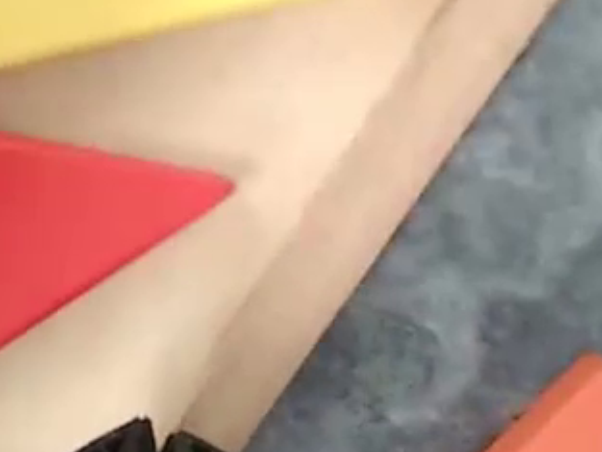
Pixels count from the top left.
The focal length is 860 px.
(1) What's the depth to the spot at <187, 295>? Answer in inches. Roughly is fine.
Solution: 5in
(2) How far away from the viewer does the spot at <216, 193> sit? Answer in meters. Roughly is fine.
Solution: 0.11m
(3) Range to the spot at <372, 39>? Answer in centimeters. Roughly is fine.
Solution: 12cm
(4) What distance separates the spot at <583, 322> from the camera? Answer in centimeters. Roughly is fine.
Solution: 12cm
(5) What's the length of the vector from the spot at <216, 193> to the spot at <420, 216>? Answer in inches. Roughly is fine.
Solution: 1in
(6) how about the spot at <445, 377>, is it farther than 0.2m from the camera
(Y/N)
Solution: N
